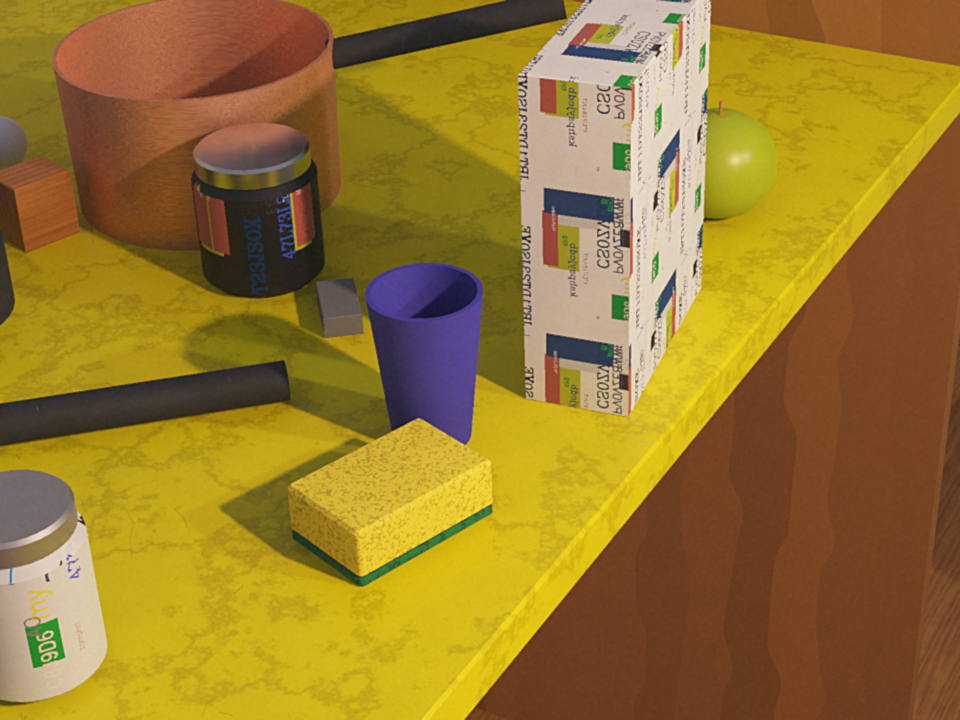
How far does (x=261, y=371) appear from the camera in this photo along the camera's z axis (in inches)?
43.21

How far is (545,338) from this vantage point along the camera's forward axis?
1079mm

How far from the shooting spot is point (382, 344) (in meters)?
1.023

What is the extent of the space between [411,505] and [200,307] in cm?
31.7

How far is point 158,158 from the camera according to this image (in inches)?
49.05

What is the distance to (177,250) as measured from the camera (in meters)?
1.285

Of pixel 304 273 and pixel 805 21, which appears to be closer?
pixel 304 273

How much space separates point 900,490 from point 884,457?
3.8 cm

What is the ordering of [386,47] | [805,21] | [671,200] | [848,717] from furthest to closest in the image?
[848,717]
[805,21]
[386,47]
[671,200]

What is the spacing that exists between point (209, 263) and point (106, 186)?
0.115 metres

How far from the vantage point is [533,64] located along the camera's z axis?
1.006 meters

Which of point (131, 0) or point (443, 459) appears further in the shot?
point (131, 0)

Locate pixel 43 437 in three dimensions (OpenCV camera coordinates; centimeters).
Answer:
(-25.8, 4.6, 107.9)

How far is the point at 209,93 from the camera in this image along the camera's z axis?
56.20 inches

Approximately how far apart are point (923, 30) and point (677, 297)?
1.622 ft

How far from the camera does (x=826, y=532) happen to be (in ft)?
5.969

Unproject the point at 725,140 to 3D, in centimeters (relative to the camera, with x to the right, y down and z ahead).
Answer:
(16.8, -15.0, 125.2)
